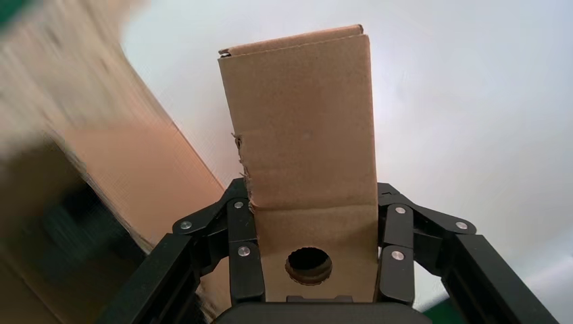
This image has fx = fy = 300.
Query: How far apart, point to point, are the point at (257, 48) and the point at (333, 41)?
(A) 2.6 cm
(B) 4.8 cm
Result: (A)
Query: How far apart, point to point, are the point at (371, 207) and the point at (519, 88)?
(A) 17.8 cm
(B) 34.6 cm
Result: (B)
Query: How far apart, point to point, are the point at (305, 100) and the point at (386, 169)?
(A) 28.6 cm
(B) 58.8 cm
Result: (A)
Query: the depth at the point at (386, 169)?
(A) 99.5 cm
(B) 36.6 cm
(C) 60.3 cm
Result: (B)
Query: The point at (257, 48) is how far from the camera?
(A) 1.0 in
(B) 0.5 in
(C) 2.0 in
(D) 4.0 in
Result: (D)
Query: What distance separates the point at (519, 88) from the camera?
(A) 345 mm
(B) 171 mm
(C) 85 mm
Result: (A)
